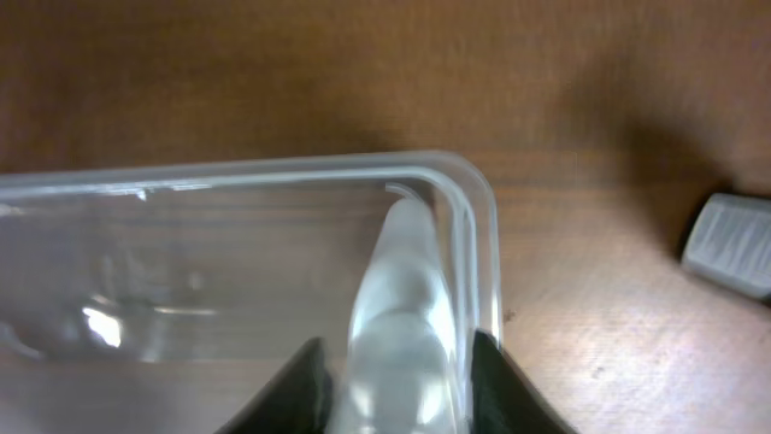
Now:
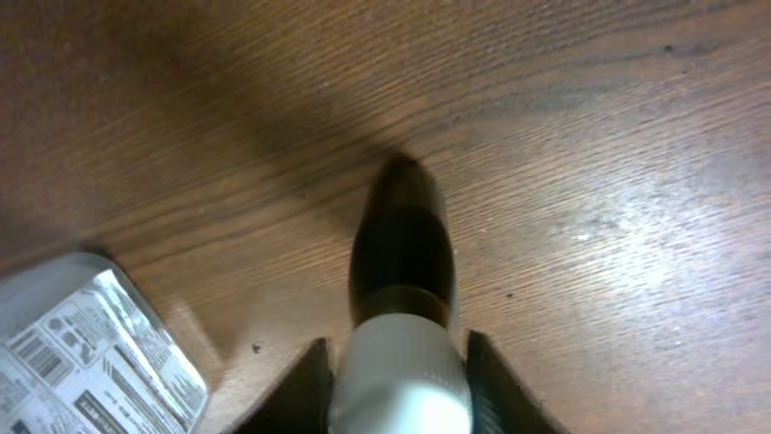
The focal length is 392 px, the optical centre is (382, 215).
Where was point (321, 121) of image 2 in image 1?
[683, 133]
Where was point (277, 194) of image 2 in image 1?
[614, 180]
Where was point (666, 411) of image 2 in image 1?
out of view
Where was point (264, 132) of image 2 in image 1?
[633, 126]
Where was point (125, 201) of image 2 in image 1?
[479, 143]
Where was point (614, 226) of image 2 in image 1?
out of view
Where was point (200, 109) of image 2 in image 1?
[592, 91]
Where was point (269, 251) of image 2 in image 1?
[579, 226]
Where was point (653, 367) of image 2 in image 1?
out of view
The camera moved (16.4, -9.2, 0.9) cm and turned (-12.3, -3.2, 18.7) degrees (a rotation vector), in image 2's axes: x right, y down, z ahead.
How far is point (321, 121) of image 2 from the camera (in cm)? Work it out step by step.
In image 1: (683, 133)
Lens distortion: small
Corrected for the turn = (683, 133) rotated by (12.3, 3.2, -18.7) degrees = (689, -80)
Disparity in x = 689 - 321 = 368 px
Pixels from centre = 689 - 382 = 307 px
Depth = (focal length × move right - pixels from centre × move ahead) / disparity = (392 × 16.4 - 307 × 0.9) / 368 = (6428.8 - 276.3) / 368 = 6152.5 / 368 = 16.7 cm
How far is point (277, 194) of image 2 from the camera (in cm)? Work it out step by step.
In image 1: (614, 180)
Lens distortion: small
Corrected for the turn = (614, 180) rotated by (12.3, 3.2, -18.7) degrees = (620, 5)
Disparity in x = 620 - 277 = 343 px
Pixels from centre = 620 - 382 = 238 px
Depth = (focal length × move right - pixels from centre × move ahead) / disparity = (392 × 16.4 - 238 × 0.9) / 343 = (6428.8 - 214.2) / 343 = 6214.6 / 343 = 18.1 cm
